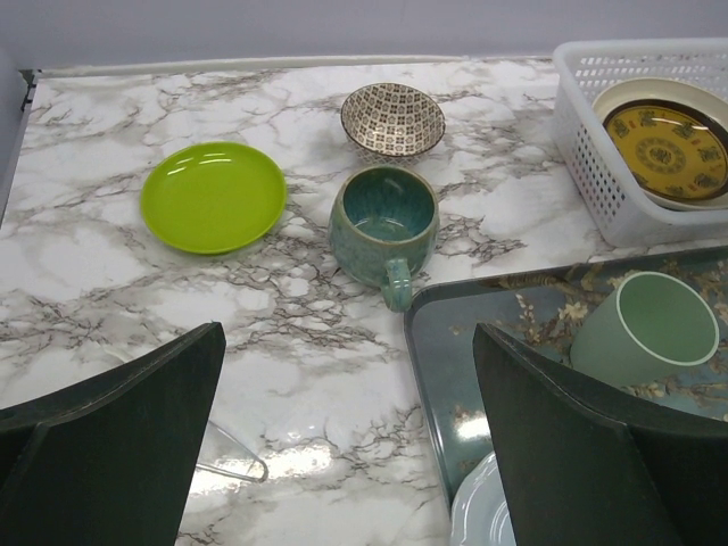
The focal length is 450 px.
- closer to the fingers: the lime green plate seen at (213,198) or the dark teal mug
- the dark teal mug
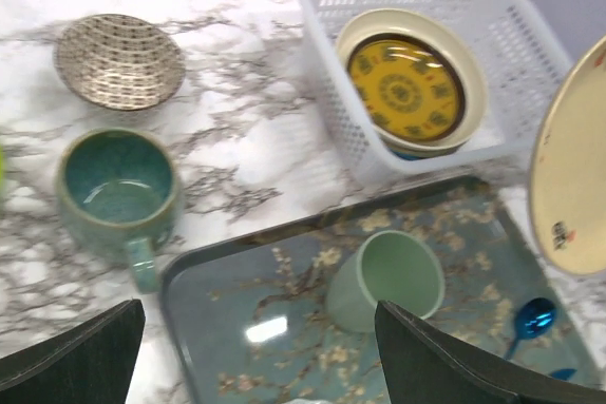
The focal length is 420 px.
- closer to the fingers: the cream plate seen at (570,189) or the dark teal mug
- the cream plate
